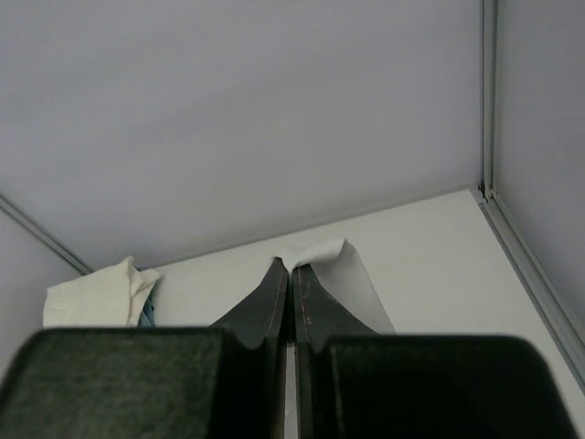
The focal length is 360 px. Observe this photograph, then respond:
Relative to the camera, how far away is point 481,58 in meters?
0.688

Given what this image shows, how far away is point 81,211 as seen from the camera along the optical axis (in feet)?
3.174

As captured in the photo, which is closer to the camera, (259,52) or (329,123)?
(259,52)

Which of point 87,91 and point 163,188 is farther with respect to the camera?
point 163,188

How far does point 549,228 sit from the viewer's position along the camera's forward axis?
2.117 feet

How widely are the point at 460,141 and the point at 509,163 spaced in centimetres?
11.8

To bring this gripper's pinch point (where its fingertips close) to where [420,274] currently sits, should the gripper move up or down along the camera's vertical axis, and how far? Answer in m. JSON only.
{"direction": "down", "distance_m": 0.090}

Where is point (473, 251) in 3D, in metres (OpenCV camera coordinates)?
(0.381, 0.057, 0.749)

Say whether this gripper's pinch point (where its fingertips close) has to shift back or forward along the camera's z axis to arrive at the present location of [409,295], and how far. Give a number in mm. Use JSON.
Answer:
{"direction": "forward", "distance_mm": 579}

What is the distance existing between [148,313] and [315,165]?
1.891 ft

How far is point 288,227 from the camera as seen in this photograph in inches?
39.60

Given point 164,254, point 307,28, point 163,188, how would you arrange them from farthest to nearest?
point 164,254, point 163,188, point 307,28

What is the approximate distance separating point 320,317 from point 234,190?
2.802 ft

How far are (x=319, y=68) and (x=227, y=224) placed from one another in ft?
1.609

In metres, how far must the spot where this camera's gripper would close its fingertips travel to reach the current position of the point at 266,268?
0.779

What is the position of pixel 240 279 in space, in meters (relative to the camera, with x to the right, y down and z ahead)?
(-0.136, 0.142, 0.922)

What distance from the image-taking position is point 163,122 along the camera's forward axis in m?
0.784

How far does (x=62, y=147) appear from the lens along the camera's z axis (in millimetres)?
826

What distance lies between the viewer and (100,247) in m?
1.068

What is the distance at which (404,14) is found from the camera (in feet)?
2.091

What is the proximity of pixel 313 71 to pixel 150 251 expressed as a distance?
2.357 ft

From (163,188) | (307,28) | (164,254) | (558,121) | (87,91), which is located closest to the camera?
(558,121)

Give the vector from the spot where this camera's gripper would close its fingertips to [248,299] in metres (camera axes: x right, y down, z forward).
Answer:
(-0.011, 0.003, -0.051)

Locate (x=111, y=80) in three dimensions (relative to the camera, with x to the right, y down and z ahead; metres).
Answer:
(-0.369, -0.293, 0.718)

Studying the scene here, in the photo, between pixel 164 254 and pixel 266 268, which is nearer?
pixel 266 268

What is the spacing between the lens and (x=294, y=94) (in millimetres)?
741

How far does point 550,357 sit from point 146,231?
97.1 centimetres
